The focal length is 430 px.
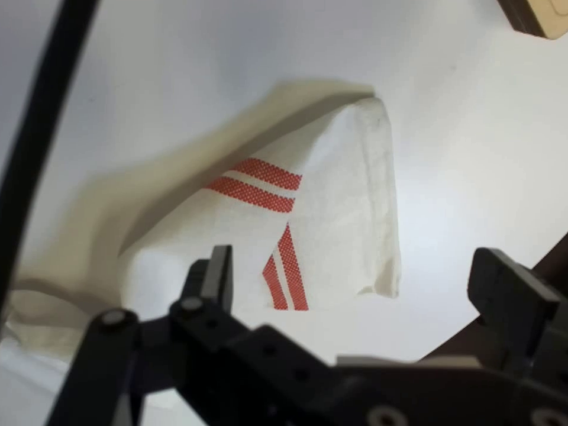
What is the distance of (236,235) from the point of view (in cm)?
24.7

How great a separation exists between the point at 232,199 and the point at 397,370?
15.6 cm

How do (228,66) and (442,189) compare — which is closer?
(228,66)

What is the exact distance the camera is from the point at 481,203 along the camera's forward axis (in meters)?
0.29

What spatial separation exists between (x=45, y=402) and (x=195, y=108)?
27.6 centimetres

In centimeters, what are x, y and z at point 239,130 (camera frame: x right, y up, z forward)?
(-2.5, 4.7, 24.5)

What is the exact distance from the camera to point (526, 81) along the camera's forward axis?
0.810 ft

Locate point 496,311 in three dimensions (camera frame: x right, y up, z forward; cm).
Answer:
(6.8, -3.2, 14.3)

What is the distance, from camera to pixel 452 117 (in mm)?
255

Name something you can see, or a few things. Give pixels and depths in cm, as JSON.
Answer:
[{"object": "towel", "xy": [330, 219], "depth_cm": 28.2}, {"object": "black strip", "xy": [20, 195], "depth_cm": 25.0}]

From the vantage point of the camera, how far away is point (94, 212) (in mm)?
262

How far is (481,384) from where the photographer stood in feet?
0.30

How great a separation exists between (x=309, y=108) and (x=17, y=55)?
0.15 meters

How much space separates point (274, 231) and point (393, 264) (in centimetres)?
10.2

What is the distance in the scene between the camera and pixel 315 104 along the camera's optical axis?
24.2 cm

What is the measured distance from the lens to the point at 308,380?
0.08 metres

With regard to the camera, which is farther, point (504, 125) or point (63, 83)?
point (504, 125)

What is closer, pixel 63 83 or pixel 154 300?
pixel 63 83
